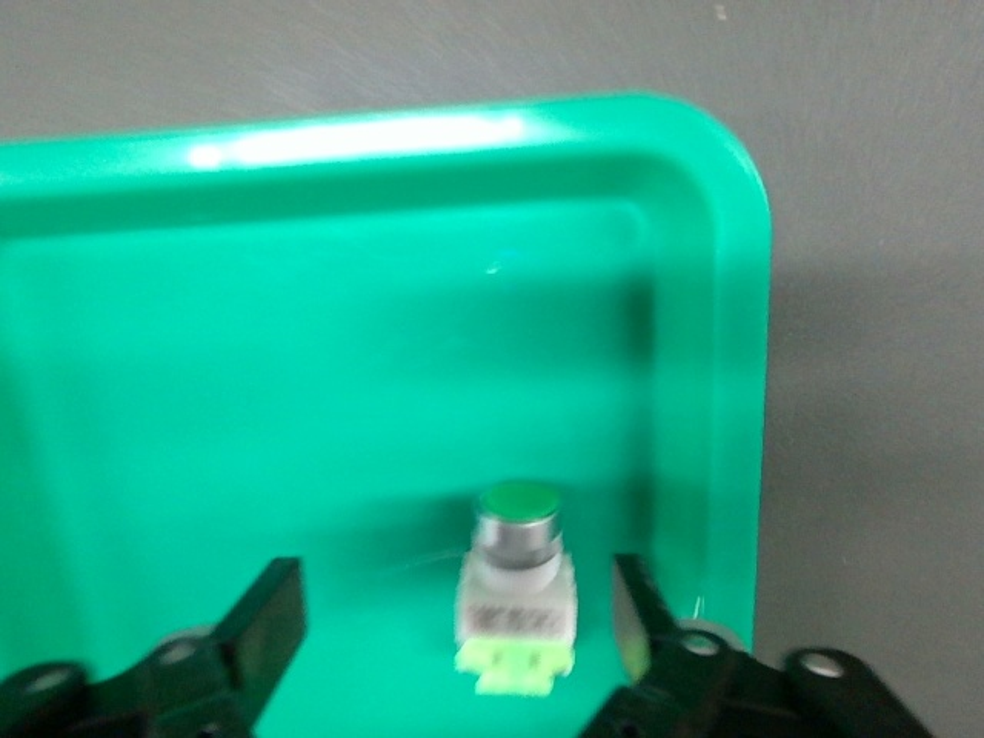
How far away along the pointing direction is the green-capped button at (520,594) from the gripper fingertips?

Approx. 0.022 metres.

